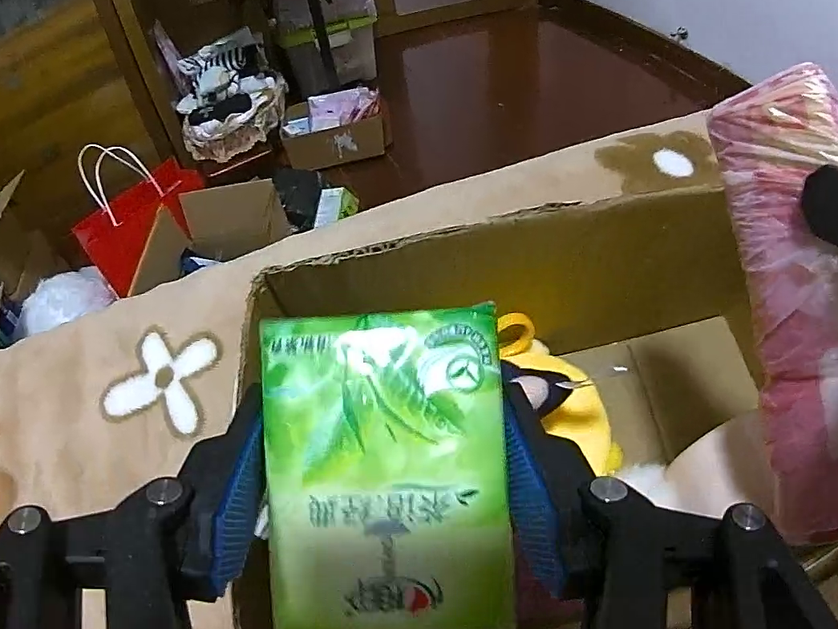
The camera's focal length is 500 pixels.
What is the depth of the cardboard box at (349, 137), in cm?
119.6
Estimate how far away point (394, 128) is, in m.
1.320
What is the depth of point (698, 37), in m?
1.232
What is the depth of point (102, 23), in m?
0.898
